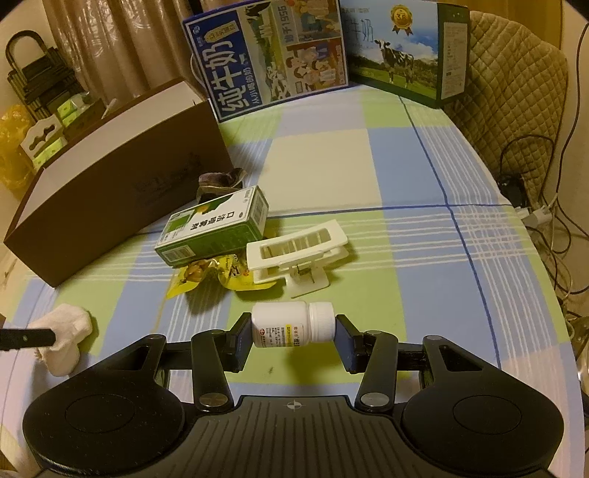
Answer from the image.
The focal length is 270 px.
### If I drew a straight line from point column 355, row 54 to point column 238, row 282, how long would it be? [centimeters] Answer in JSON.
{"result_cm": 52.1}

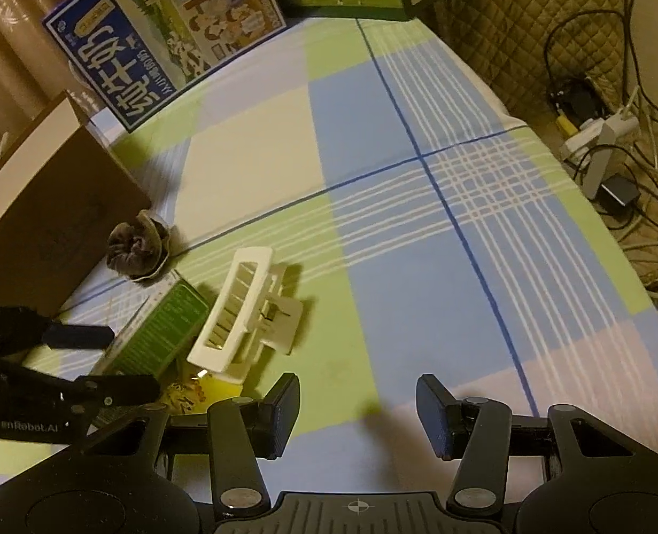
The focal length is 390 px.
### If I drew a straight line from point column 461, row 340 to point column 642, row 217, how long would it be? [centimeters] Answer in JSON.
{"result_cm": 53.3}

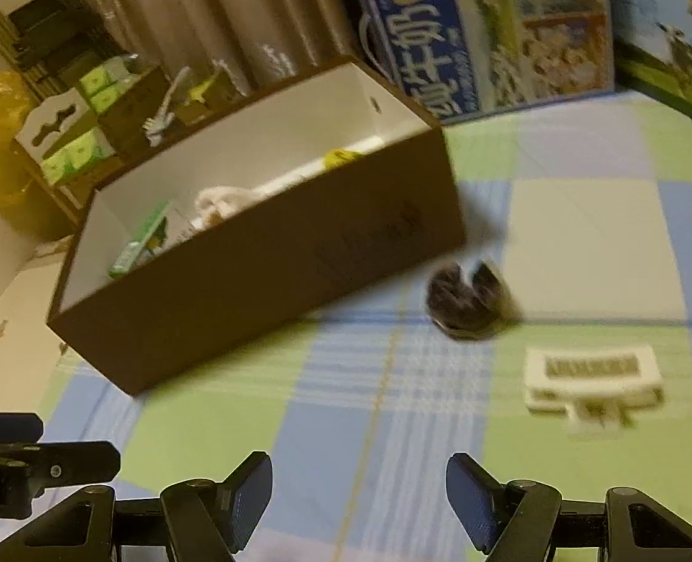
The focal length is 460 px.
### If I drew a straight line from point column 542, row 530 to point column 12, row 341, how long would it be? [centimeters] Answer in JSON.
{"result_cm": 155.7}

